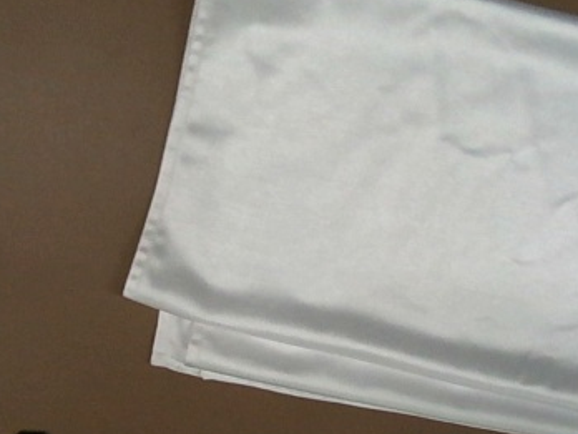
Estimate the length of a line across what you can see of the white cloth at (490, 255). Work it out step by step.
Physical size ≈ 35.5 cm
Endpoints: (461, 420), (535, 8)
Size in pixels = √((535 − 461)² + (420 − 8)²) = 419 px
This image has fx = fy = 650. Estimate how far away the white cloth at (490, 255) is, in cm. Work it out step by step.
Distance = focal length × physical size ÷ size in pixels = 650 × 35.5 ÷ 419 = 55.1 cm
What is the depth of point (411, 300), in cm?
54.7
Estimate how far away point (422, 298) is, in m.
0.55
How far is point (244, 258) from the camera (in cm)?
54.4
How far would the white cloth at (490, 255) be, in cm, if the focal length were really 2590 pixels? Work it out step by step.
Distance = focal length × physical size ÷ size in pixels = 2590 × 35.5 ÷ 419 = 219.4 cm
